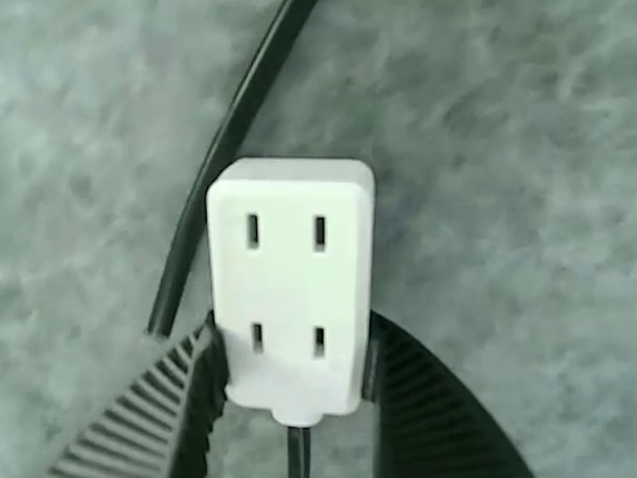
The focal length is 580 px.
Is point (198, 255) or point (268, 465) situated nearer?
point (198, 255)

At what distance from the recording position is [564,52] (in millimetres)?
117

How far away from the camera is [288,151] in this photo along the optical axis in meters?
0.12

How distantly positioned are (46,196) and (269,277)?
0.05 m

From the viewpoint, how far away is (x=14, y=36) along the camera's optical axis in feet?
0.35

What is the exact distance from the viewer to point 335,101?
4.61 inches

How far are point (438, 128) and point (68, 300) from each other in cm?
8.9

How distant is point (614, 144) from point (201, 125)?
0.284 feet

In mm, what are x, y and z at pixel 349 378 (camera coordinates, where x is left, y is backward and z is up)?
(-6, -116, -27)

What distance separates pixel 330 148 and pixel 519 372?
0.247 feet

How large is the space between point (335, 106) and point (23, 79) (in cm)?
6.1

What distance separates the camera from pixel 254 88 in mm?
113

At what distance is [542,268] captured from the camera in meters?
0.14

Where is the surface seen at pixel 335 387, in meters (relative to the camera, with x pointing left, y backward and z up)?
(-0.003, -0.117, -0.030)

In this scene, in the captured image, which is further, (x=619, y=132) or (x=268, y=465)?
(x=268, y=465)

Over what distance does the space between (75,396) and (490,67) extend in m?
0.12

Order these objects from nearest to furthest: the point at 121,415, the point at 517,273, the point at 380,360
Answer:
the point at 121,415
the point at 380,360
the point at 517,273

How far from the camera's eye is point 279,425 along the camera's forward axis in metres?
0.15

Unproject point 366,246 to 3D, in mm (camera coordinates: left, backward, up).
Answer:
(-9, -107, -1)

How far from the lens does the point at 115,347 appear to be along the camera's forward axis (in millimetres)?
135

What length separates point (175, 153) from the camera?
0.12 m

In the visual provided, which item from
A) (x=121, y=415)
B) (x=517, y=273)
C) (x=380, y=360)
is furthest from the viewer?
(x=517, y=273)

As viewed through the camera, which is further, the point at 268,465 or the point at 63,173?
the point at 268,465
